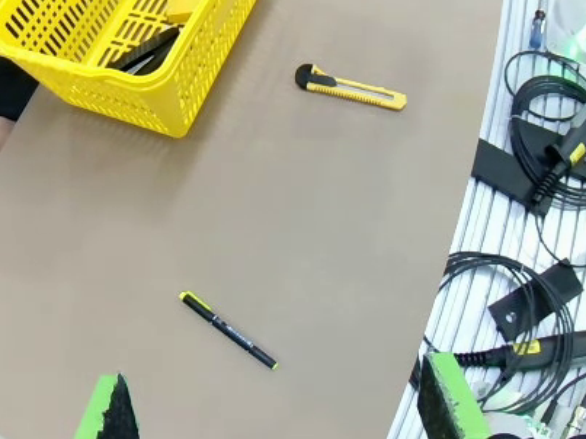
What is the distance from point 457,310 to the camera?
0.714m

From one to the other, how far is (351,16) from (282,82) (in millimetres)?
146

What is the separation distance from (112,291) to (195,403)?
162 mm

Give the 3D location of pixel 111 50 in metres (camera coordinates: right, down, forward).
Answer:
(-0.253, -0.240, 0.685)

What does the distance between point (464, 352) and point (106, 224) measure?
0.507 meters

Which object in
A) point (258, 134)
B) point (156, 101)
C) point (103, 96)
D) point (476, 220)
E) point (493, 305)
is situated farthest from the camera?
point (476, 220)

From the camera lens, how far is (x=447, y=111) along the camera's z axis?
651mm

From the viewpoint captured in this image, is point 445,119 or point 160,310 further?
point 445,119

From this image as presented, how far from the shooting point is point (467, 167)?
0.626 m

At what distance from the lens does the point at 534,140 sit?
778mm

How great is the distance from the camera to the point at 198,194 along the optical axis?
2.037 ft

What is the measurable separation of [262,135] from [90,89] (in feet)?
0.710

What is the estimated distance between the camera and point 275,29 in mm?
693

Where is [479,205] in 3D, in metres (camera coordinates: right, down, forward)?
(0.281, -0.020, 0.763)

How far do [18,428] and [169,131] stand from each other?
0.403 meters

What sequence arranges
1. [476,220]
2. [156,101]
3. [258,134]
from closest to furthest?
[156,101] < [258,134] < [476,220]

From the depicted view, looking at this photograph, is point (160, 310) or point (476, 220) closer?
point (160, 310)

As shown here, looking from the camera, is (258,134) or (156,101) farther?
(258,134)

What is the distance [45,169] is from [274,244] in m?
0.318

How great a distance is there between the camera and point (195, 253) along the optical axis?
23.53 inches

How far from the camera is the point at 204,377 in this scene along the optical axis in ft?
1.817

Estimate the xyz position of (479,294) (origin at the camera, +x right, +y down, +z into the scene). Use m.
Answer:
(0.268, 0.107, 0.720)

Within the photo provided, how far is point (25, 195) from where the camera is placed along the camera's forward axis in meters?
0.624
